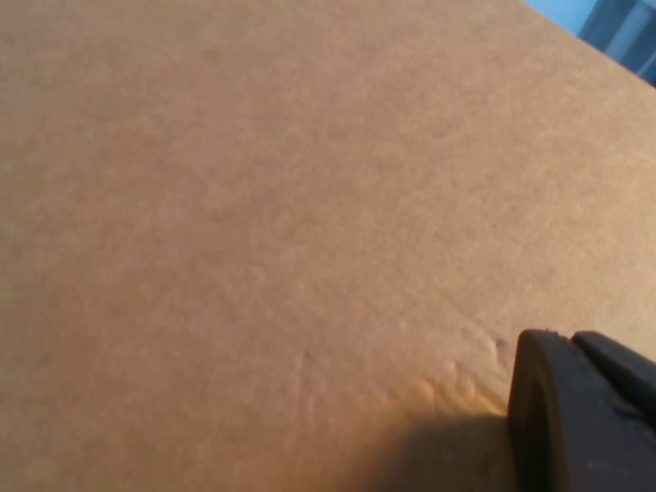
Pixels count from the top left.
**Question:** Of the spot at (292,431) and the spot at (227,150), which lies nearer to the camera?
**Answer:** It's the spot at (292,431).

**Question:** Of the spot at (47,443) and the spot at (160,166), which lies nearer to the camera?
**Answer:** It's the spot at (47,443).

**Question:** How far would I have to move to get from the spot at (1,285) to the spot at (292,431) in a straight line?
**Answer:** Best guess: 0.057 metres.

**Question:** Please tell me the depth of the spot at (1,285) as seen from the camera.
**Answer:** It's about 0.111 metres away.

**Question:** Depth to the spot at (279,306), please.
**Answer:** I'd estimate 0.120 metres.

